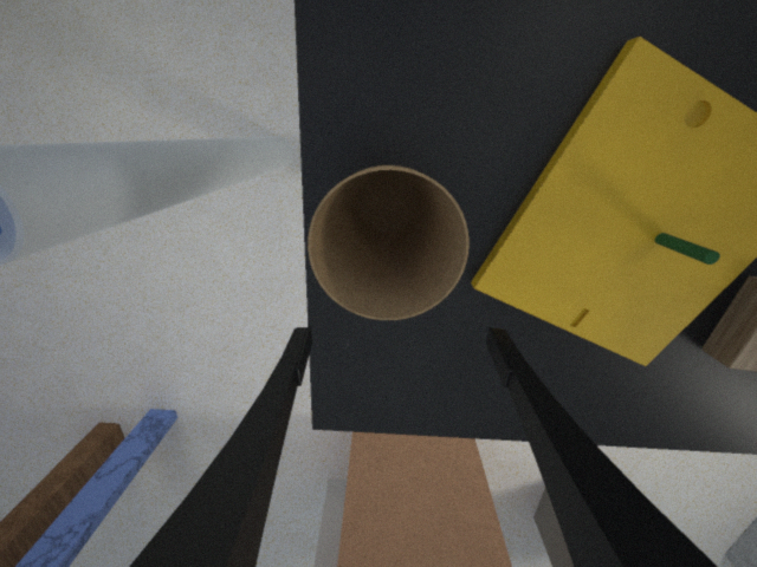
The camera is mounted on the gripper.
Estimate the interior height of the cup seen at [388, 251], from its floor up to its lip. 4 inches.
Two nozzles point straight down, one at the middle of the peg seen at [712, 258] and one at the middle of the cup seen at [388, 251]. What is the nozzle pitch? 8 inches.
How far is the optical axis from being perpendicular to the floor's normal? 65°.
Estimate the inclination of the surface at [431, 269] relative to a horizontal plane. 85°.
